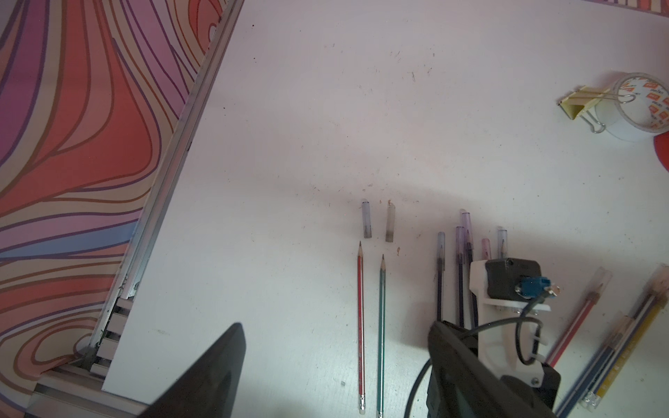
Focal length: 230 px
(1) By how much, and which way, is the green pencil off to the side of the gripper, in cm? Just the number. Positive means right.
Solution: +6.1
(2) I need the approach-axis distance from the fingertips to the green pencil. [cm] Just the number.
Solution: 17.4
